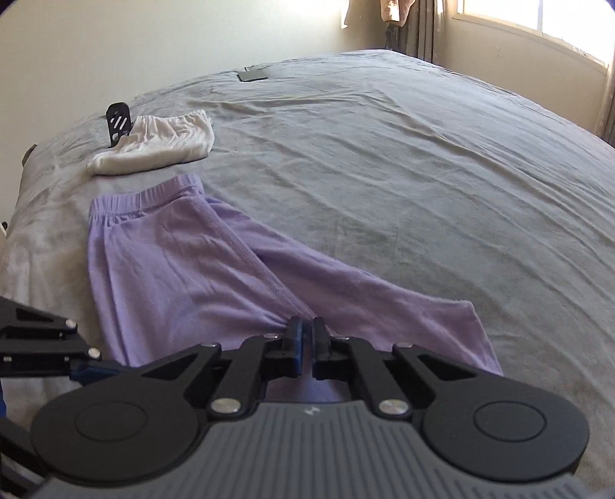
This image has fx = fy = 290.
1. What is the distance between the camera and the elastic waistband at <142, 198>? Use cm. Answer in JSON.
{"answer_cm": 22.7}
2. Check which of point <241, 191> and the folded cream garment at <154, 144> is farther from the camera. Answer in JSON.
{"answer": "folded cream garment at <154, 144>"}
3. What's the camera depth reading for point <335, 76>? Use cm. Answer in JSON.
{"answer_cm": 71.2}
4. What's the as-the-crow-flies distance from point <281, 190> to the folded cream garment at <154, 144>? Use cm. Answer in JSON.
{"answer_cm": 23.7}
